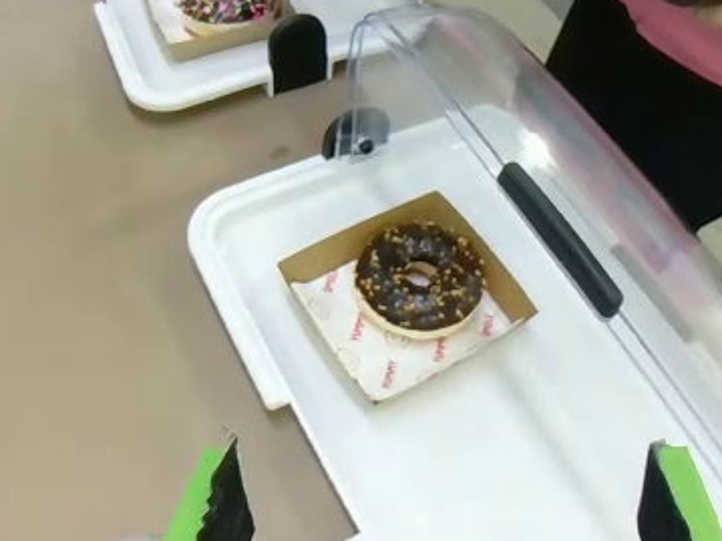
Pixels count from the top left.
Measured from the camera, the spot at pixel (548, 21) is 219.7 cm away.
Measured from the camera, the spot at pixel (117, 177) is 59.2 cm away.
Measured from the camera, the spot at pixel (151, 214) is 57.4 cm away.
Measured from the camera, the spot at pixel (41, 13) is 70.9 cm away.
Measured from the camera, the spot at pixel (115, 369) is 50.0 cm away.
